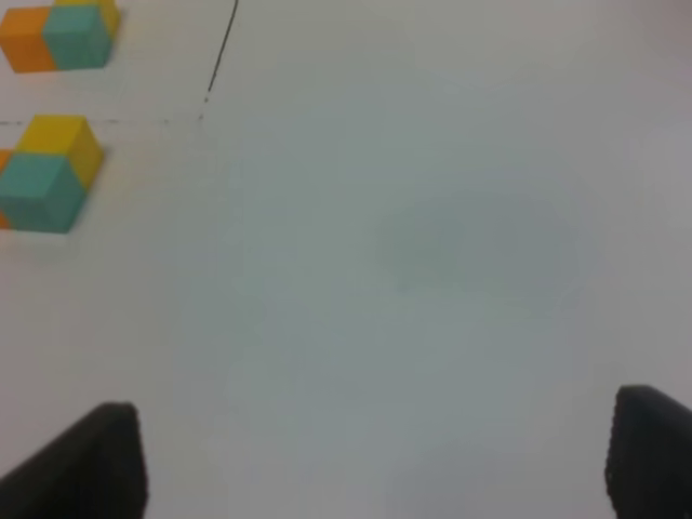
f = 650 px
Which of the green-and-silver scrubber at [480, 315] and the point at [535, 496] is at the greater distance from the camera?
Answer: I don't see any green-and-silver scrubber in this image.
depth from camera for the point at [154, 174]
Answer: About 0.463 metres.
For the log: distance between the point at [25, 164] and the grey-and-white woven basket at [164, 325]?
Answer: There isn't a grey-and-white woven basket in this view.
